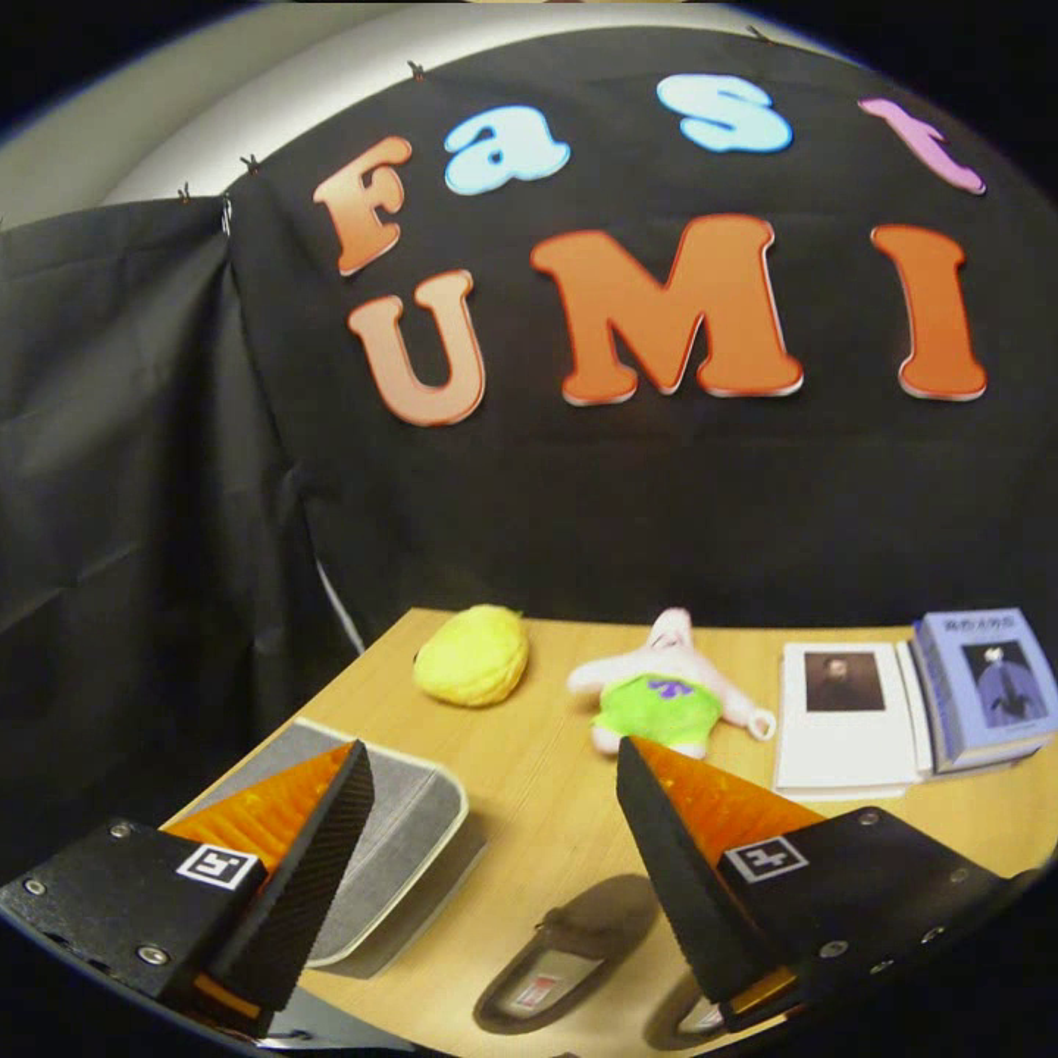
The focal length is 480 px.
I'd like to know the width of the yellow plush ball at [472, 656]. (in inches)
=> It measures about 5.9 in.
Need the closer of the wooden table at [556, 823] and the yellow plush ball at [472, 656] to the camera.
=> It looks like the wooden table is nearer.
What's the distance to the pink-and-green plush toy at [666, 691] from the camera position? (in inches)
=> 18.5 in from the camera.
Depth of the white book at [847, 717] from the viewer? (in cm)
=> 42.2 cm from the camera.
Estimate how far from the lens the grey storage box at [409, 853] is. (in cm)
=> Looks like 30.0 cm.
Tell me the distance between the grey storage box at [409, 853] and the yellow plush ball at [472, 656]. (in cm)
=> Roughly 36.7 cm in a straight line.
